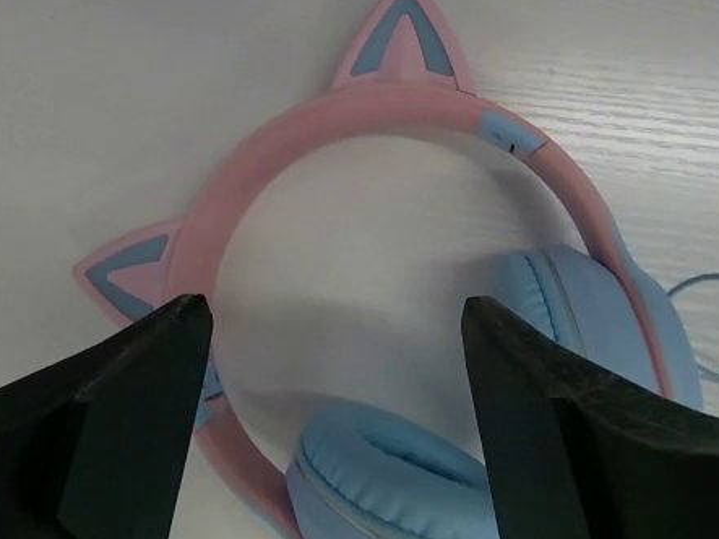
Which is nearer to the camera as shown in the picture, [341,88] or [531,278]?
[531,278]

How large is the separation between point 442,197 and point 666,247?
0.298ft

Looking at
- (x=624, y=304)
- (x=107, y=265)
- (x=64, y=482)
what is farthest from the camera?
(x=107, y=265)

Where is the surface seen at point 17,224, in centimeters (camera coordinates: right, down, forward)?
(-14.4, -1.9, 26.4)

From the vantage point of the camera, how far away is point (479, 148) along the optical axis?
25.0 cm

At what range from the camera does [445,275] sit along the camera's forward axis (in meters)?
0.257

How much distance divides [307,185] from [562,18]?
119mm

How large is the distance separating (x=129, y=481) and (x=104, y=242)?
17.9 cm

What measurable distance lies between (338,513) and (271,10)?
0.187 metres

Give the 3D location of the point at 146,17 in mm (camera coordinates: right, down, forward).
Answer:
(-86, -102, 251)

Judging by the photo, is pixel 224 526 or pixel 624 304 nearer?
pixel 624 304

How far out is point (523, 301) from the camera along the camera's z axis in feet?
0.645

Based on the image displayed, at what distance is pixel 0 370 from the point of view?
0.272 meters

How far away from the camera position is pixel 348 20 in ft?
0.809

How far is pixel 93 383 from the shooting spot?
0.093 meters

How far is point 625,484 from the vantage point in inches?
2.47

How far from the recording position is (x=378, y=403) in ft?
0.868

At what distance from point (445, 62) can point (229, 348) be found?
0.142m

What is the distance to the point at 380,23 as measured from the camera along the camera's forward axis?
0.222 metres

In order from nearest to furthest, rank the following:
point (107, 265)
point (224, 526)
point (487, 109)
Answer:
point (487, 109) < point (107, 265) < point (224, 526)

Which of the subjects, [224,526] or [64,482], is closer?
[64,482]

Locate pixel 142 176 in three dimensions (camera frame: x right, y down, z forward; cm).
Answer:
(-8.9, -3.9, 25.9)
